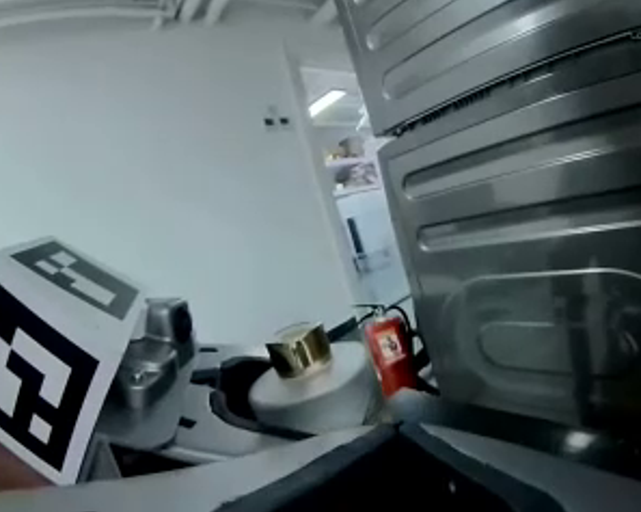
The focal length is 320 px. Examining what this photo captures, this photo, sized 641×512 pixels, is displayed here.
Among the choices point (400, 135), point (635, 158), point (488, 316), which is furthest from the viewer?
point (400, 135)

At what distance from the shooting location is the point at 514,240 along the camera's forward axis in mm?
399

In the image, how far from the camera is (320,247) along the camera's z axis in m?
2.16

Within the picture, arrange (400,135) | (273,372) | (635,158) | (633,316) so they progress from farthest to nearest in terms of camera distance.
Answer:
1. (400,135)
2. (633,316)
3. (635,158)
4. (273,372)

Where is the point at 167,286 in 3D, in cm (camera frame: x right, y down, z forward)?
(-79.0, 15.0, 165.6)

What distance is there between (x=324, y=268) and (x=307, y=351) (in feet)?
6.61

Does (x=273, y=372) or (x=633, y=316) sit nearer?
(x=273, y=372)

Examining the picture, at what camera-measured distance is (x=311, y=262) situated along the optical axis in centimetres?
212.0

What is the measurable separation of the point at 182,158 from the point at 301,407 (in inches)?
73.25

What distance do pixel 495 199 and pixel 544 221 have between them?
0.250ft

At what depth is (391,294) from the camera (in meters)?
2.94

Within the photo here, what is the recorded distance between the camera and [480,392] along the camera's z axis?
521 millimetres

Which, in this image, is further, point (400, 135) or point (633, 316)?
point (400, 135)

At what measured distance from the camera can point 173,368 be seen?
145mm

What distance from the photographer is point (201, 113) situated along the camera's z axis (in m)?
1.80

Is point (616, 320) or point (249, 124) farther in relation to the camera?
point (249, 124)

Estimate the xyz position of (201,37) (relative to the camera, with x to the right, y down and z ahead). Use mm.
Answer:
(-773, -1317, 1805)

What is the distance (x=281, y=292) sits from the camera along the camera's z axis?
198.7 cm

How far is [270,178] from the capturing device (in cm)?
200.4

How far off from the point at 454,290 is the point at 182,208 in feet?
5.18

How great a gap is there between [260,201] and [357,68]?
1479mm

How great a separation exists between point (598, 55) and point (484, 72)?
0.488 ft

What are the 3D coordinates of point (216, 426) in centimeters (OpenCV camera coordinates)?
(-4.7, 7.2, 13.2)
